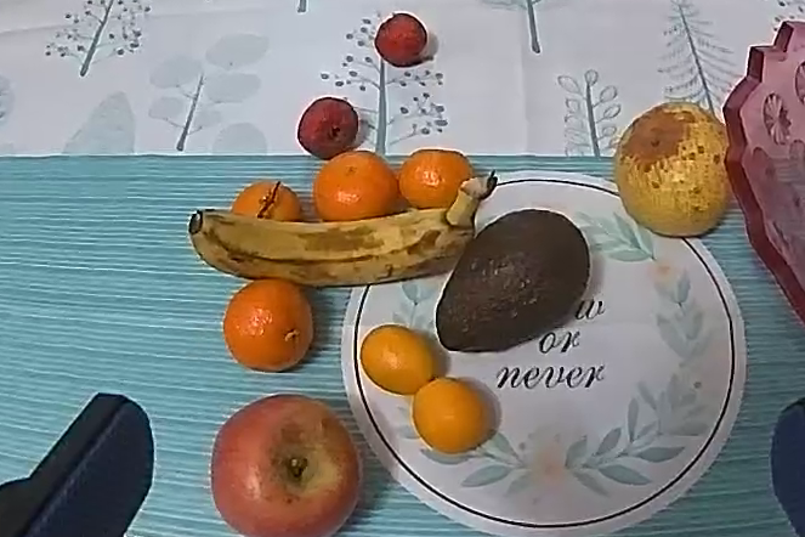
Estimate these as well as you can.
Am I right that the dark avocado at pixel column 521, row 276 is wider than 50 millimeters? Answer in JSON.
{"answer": true}

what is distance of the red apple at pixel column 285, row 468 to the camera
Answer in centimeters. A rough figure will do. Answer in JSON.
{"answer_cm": 28}

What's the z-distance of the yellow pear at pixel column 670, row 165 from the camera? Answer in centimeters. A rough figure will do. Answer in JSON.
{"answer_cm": 36}

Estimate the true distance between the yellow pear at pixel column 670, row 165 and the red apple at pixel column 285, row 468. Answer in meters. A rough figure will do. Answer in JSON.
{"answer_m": 0.23}

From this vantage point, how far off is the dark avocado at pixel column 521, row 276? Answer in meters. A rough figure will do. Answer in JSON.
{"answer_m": 0.34}

